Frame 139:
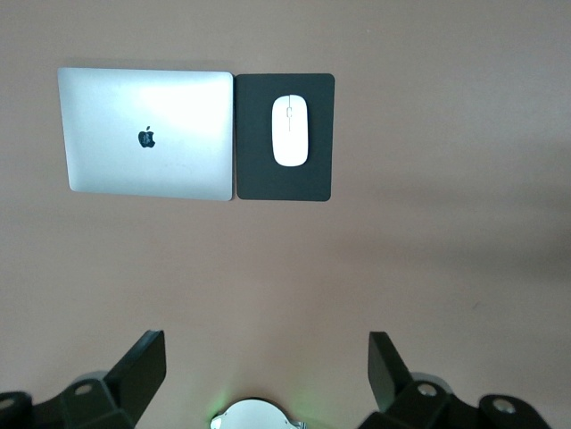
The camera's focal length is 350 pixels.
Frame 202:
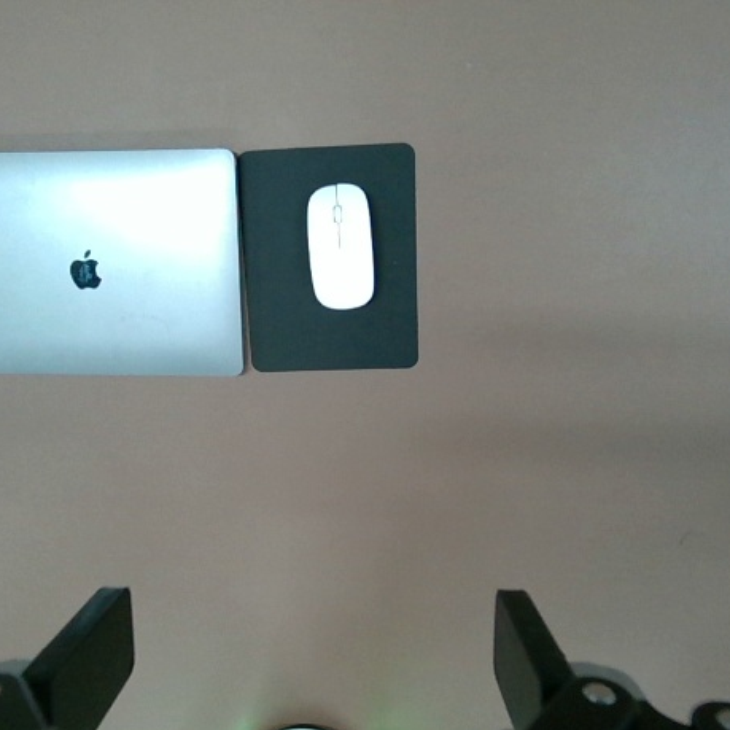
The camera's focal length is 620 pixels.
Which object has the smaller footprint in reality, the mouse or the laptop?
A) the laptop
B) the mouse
B
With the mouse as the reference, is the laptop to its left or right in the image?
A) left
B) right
A
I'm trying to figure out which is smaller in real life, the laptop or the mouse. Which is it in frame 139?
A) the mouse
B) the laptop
A
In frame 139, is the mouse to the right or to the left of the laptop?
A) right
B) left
A
